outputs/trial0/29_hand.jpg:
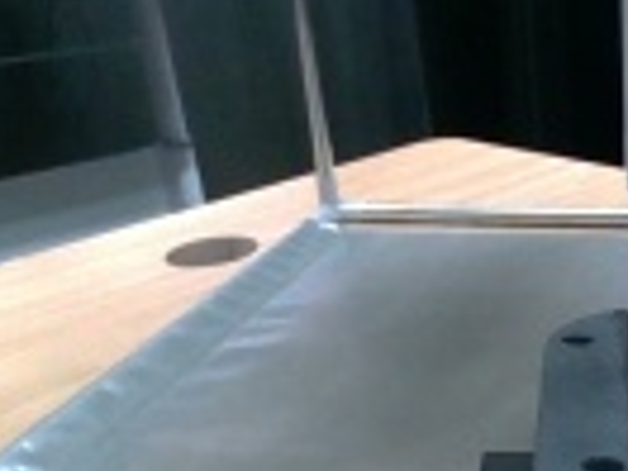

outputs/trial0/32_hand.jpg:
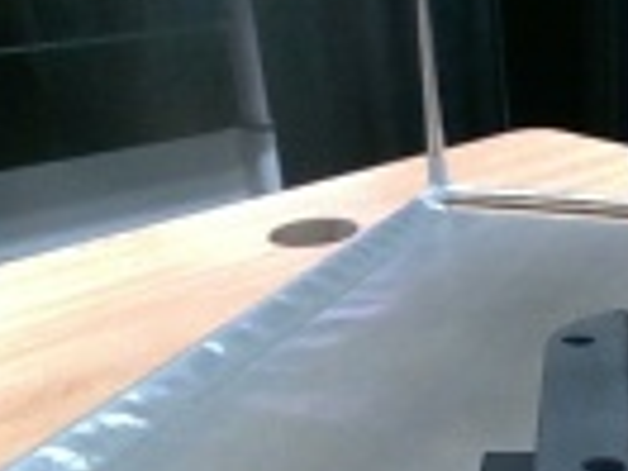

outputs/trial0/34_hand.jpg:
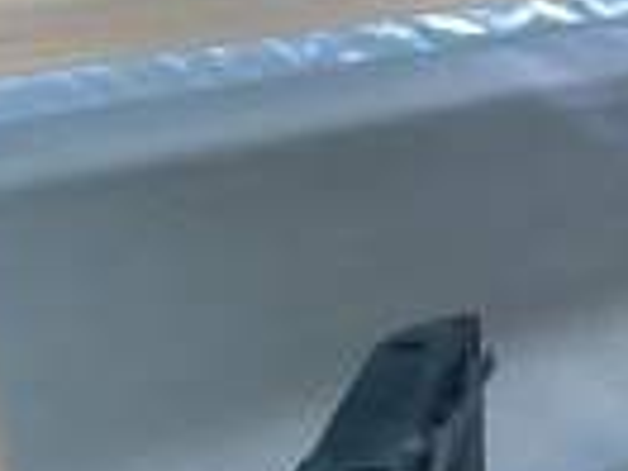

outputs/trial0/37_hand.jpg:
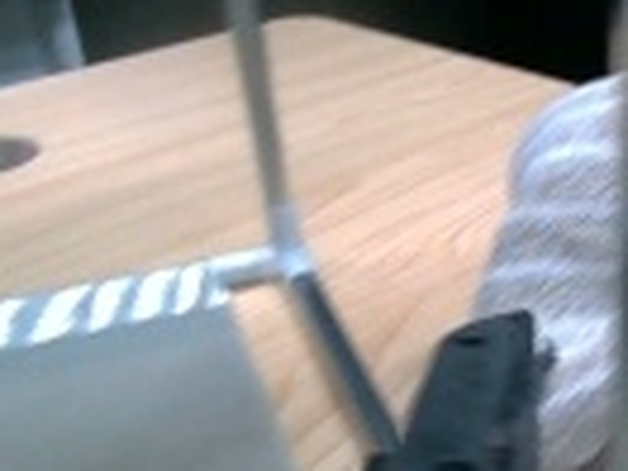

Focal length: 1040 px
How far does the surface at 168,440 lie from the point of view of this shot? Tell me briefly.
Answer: Roughly 307 millimeters from the viewpoint.
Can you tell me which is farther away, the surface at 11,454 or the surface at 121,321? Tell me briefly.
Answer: That's the surface at 121,321.
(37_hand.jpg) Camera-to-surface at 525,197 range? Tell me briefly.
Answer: Roughly 234 millimeters from the viewpoint.
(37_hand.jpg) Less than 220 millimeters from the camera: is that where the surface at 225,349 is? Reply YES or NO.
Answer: NO
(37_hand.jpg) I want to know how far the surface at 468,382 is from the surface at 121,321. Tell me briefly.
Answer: Around 288 millimeters.
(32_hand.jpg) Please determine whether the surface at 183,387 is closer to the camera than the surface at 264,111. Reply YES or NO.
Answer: YES
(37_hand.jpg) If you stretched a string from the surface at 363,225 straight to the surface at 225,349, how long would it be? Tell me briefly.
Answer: About 95 millimeters.
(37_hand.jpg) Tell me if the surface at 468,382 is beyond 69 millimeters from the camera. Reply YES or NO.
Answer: YES
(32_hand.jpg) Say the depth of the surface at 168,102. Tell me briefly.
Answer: The depth is 2062 millimeters.
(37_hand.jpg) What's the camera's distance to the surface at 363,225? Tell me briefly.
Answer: It's roughly 420 millimeters from the lens.
